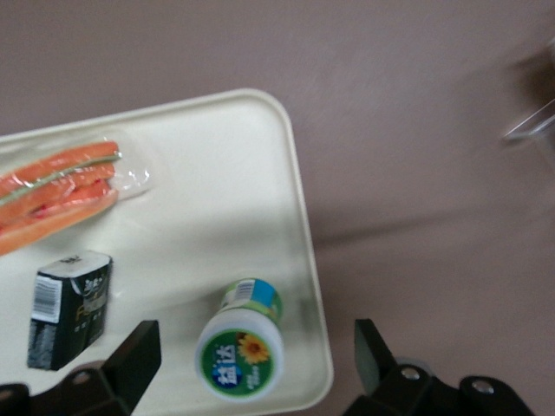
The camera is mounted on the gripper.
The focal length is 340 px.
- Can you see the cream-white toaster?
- No.
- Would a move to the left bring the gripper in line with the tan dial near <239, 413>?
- Not in frame.
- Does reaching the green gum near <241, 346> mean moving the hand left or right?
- Left.
